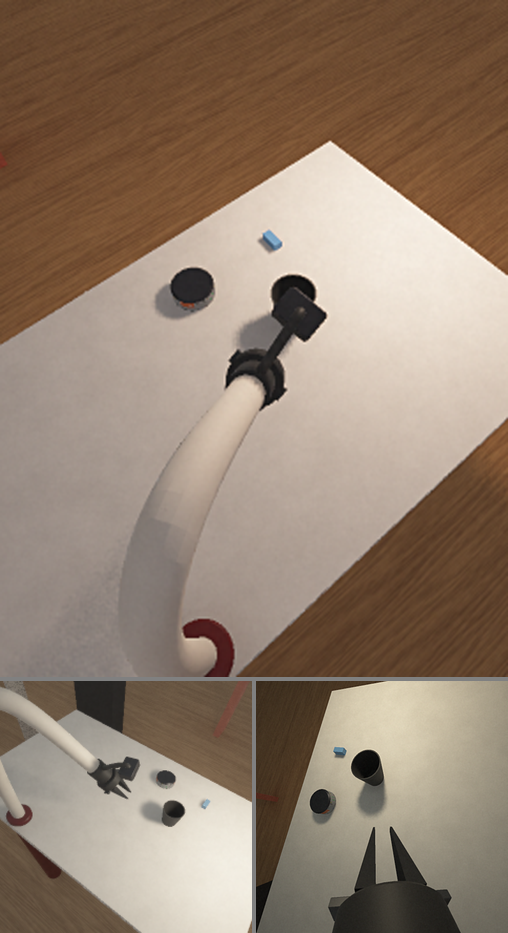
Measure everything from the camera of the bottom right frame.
- the depth at the can at column 322, row 801 (inches)?
- around 13.6 inches
- If I'm looking through this camera, how far away is the cup at column 368, row 767 (inches)?
- around 13.1 inches
- Report the depth value at the block at column 339, row 751. [inches]
- around 15.1 inches
- Looking at this photo, what's the depth of the spot at column 460, row 703 (inches)?
- around 12.3 inches
- Compute the depth of the spot at column 465, row 699 in camera coordinates. [inches]
- around 12.2 inches
- I'm trying to figure out how much farther back the spot at column 261, row 777 is than the spot at column 335, row 699. Any idea (inches)?
- around 45.0 inches
- What's the range from the camera to the spot at column 447, row 759 (inches)?
- around 11.7 inches
